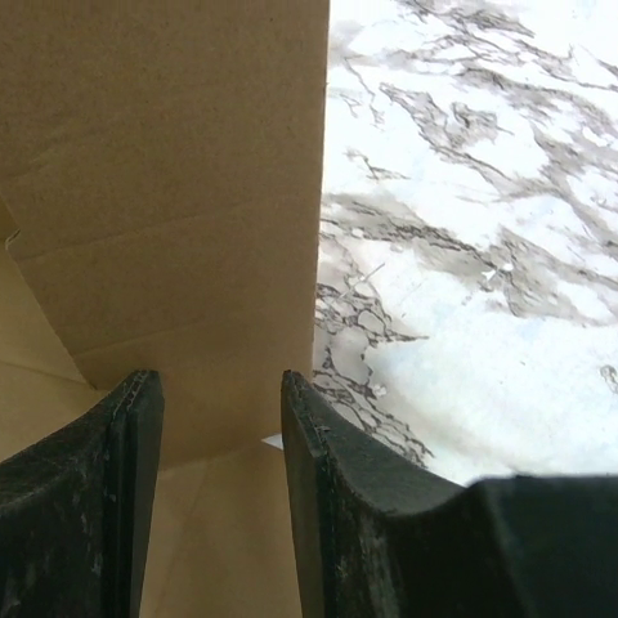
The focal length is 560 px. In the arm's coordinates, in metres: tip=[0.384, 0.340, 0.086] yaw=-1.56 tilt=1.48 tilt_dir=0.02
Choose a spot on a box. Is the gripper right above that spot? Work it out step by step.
Box: pixel (93, 179)
Spot straight below the gripper: (227, 417)
Offset right in the picture ≈ -0.016 m
Offset up in the picture ≈ 0.006 m
Picture right, in the arm's axes = (cos(yaw), sin(yaw)) = (cos(-1.56), sin(-1.56)) = (0.011, -1.000)
Picture up, in the arm's axes = (-sin(yaw), cos(yaw)) = (1.000, 0.011)
Move = offset right * picture right + offset up * picture up = -0.016 * (0.011, -1.000) + 0.006 * (1.000, 0.011) = (0.006, 0.016) m
Goal = tip + move = (0.384, 0.340) + (0.006, 0.016) = (0.390, 0.356) m
Length of the move = sqrt(0.006^2 + 0.016^2) = 0.017 m
Lined up (within 0.02 m)? 0.017 < 0.02, so yes
